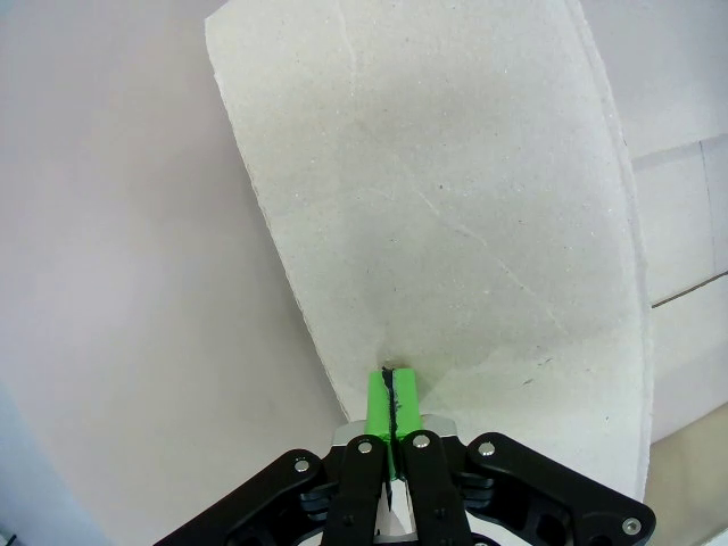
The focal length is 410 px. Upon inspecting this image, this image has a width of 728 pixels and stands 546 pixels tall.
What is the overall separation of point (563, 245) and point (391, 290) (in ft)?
0.207

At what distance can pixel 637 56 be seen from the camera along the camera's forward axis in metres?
0.173

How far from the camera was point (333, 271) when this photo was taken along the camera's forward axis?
0.154 meters

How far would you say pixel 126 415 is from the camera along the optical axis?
0.266 meters

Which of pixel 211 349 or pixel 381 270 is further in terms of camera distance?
pixel 211 349

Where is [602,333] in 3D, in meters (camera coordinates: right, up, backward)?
(0.088, -0.020, -0.131)

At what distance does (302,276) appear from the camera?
0.523 feet

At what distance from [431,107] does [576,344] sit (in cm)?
9.8

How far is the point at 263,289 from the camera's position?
0.229 metres

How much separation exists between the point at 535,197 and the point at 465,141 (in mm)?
29

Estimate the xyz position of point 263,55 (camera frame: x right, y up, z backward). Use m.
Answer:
(-0.036, 0.082, -0.133)

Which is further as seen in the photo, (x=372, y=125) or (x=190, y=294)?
(x=190, y=294)

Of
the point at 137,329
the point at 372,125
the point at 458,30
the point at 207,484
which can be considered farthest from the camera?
the point at 207,484

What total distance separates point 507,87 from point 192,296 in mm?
203

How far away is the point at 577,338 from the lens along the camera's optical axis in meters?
0.135

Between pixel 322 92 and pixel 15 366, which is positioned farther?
pixel 15 366

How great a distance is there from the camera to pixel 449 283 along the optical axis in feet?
0.467

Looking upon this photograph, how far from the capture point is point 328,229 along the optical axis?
0.149 meters

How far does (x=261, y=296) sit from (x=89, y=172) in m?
0.140

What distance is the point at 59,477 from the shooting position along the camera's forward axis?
1.001 feet

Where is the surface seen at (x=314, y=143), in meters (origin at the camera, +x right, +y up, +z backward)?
(-0.016, 0.047, -0.139)

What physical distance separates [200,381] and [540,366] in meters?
0.207

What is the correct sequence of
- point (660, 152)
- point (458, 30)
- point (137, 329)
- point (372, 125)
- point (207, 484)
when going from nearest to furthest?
point (458, 30)
point (372, 125)
point (660, 152)
point (137, 329)
point (207, 484)
